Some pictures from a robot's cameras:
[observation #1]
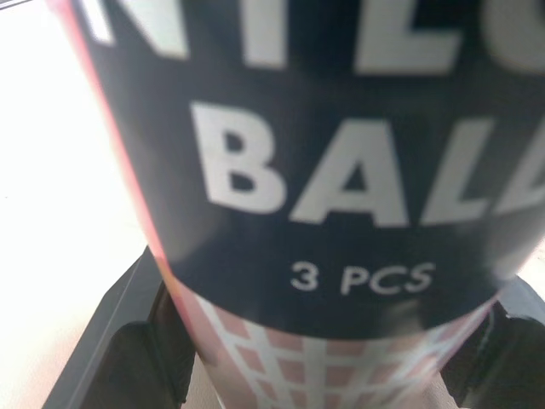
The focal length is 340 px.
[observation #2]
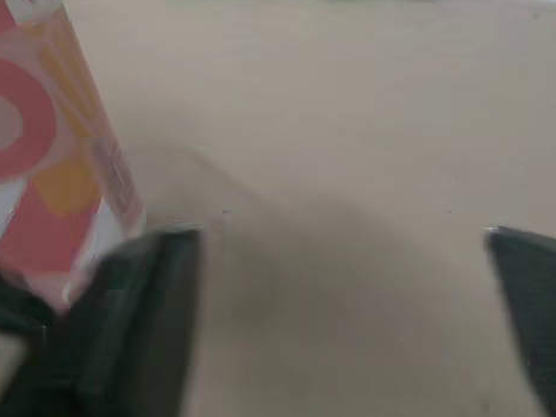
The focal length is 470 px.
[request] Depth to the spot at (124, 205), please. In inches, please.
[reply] 8.0
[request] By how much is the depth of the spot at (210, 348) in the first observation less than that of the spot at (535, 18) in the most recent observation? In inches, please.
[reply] 17.3
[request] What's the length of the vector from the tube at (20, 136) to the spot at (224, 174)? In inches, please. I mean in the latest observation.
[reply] 6.4
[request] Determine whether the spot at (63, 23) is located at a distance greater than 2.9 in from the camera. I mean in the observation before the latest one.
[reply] no
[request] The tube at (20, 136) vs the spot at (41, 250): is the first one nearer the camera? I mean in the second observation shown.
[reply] yes
